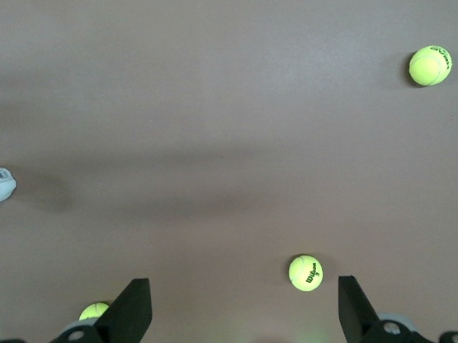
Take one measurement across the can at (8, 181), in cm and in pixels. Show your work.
Actual size ~ 5.7 cm
Edge pixels: (8, 170), (8, 198)
Size in pixels = 198 - 170 = 28 px
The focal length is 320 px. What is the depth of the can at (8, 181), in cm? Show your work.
Depth = focal length * actual size / size in pixels = 320 * 5.7 / 28 = 65.1 cm
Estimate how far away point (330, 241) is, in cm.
66.5
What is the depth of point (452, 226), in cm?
65.0
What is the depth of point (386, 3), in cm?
56.2
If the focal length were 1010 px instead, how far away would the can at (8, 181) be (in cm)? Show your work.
Depth = focal length * actual size / size in pixels = 1010 * 5.7 / 28 = 205.6 cm
